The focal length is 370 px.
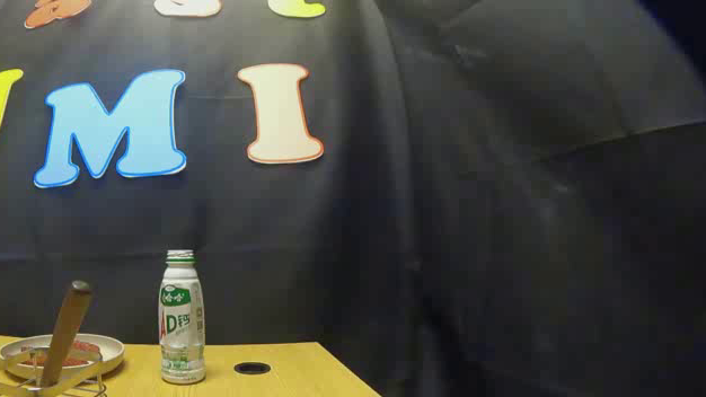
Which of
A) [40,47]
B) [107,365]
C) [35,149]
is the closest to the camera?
[107,365]

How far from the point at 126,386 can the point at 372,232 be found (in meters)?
0.576

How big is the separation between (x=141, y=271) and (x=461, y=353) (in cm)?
64.0

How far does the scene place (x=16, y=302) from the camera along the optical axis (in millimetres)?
474

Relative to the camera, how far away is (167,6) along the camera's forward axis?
2.616 feet

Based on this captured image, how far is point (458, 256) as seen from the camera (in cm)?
69.4

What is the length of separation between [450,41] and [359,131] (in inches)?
13.55

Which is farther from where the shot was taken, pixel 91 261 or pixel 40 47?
pixel 40 47

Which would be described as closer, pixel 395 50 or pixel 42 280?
pixel 42 280

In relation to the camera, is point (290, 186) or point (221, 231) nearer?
point (221, 231)

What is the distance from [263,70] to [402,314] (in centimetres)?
69.1

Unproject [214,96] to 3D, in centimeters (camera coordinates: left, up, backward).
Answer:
(27.7, 26.7, -74.8)

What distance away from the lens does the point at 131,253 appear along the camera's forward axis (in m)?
0.597

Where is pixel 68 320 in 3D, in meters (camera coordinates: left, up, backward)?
(0.141, -0.067, -0.135)

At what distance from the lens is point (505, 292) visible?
58.0cm

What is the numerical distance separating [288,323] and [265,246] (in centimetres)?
17.8

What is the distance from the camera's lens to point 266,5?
893mm

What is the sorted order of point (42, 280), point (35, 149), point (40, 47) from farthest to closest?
point (40, 47) > point (35, 149) > point (42, 280)

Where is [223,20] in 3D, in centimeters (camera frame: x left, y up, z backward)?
(27.2, 55.2, -83.1)

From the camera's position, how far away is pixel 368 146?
83.7 cm

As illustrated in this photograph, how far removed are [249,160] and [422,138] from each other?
385 mm

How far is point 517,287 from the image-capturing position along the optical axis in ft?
1.843

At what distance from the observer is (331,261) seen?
0.734m
